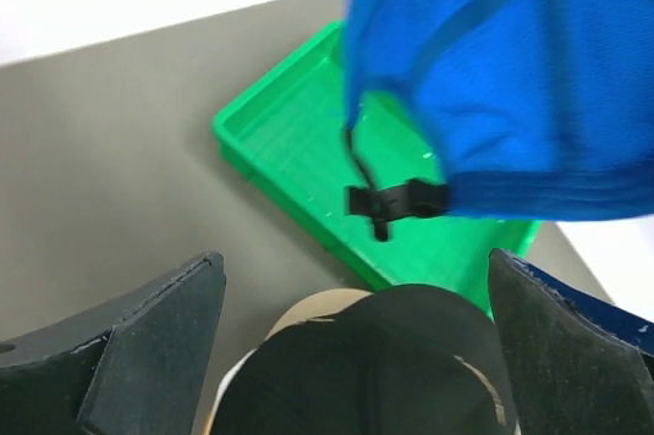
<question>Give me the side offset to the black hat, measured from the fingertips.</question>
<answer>Approximately 1.4 centimetres right.</answer>
